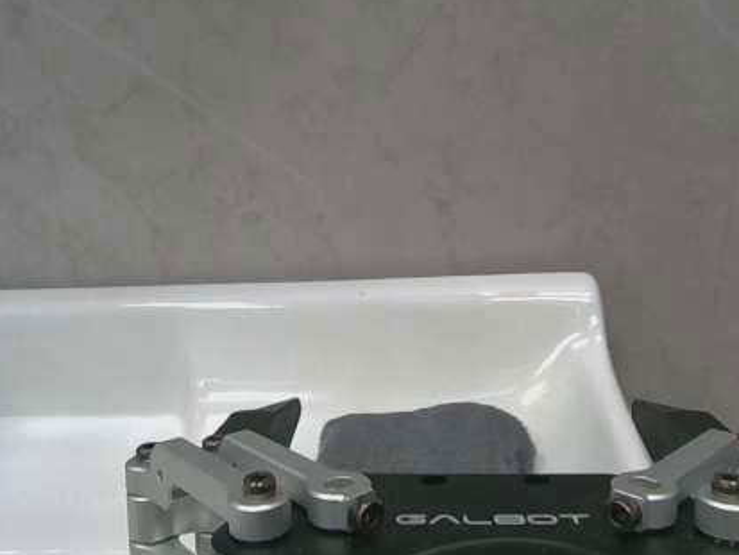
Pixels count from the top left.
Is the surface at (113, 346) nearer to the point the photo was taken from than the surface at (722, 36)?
No
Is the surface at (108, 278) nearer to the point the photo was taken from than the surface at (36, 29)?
No
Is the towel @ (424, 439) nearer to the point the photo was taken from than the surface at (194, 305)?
Yes
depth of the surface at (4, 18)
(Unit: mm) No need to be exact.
339 millimeters
